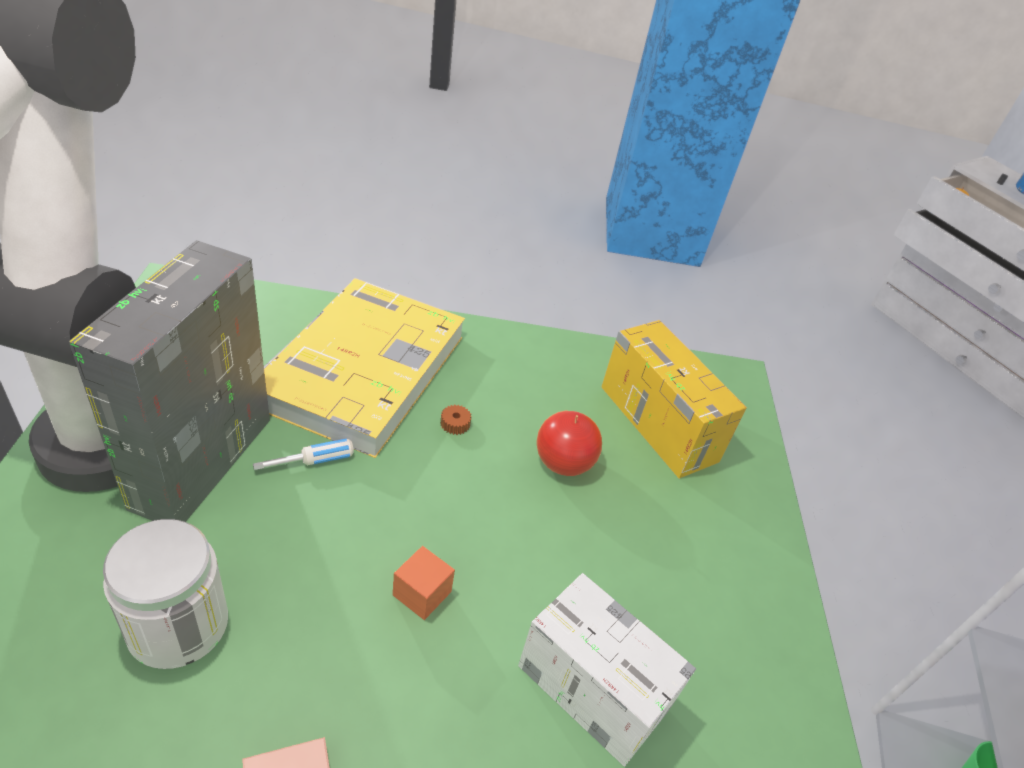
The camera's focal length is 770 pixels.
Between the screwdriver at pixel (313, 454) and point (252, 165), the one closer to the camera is the screwdriver at pixel (313, 454).
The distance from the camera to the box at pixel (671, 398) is 861 millimetres.
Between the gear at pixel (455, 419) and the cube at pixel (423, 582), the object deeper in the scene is the gear.
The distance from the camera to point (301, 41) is 3259 millimetres.
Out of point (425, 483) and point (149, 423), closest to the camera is point (149, 423).
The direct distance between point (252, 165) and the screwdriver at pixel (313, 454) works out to 1956 millimetres.
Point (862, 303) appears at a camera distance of 2409 millimetres.
